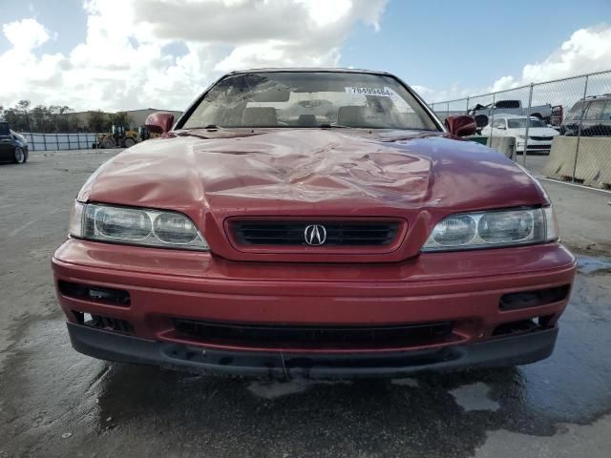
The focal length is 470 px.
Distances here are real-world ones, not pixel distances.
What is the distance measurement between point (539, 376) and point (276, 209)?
1518 mm

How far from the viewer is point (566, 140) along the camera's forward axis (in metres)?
9.38

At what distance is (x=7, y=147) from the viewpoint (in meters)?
14.9

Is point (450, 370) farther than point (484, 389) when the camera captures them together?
No

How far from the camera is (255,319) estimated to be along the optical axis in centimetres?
154

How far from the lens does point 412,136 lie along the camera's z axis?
2.51 metres

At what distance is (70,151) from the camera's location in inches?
1280

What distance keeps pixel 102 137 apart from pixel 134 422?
37974mm

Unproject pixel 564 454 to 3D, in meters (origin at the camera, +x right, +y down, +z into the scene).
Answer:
(0.90, 0.78, 1.64)

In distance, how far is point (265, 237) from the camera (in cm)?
163

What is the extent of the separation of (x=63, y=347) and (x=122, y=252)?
1.16 m

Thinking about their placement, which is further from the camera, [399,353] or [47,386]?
[47,386]

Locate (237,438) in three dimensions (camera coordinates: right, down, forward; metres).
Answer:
(-0.25, 0.77, 1.73)

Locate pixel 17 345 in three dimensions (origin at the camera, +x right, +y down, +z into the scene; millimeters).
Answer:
(-1531, 622, 2516)

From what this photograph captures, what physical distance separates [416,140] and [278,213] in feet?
3.55

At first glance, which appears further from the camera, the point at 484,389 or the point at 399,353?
the point at 484,389

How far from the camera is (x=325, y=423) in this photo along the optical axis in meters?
1.81

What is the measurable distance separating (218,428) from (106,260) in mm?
754

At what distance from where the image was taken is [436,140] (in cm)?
240

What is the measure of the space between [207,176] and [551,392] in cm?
172

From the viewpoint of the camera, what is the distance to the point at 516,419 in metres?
1.85
